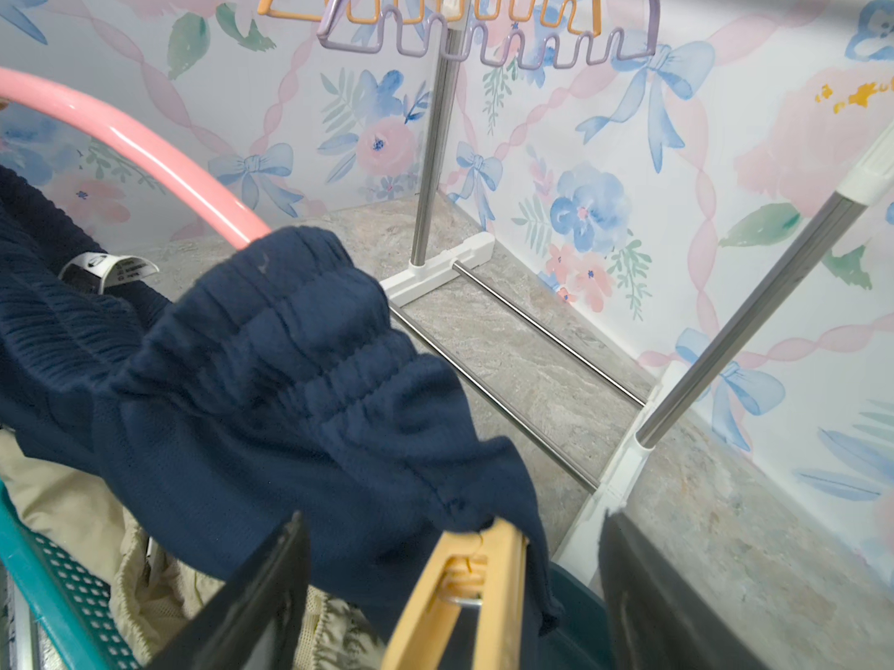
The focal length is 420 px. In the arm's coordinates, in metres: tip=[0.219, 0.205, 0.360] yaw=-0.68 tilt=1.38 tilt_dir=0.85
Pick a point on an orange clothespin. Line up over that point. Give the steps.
Orange clothespin: at (468, 590)
Going straight down, the gripper lands at: (452, 567)
Error right in the picture: about 0.005 m
Error up in the picture: about -0.004 m
Picture right, in the arm's axes = (cos(yaw), sin(yaw)) = (cos(-0.68), sin(-0.68)) = (0.778, -0.629)
Picture up, in the arm's axes = (-sin(yaw), cos(yaw)) = (0.629, 0.778)
Move = error right * picture right + error up * picture up = 0.005 * (0.778, -0.629) + (-0.004) * (0.629, 0.778) = (0.001, -0.006) m
Goal = tip + move = (0.219, 0.205) + (0.001, -0.006) = (0.220, 0.199) m
Distance to move = sqrt(0.001^2 + (-0.006)^2) = 0.006 m
Lined up before moving (within 0.02 m)? 0.006 < 0.02, so yes
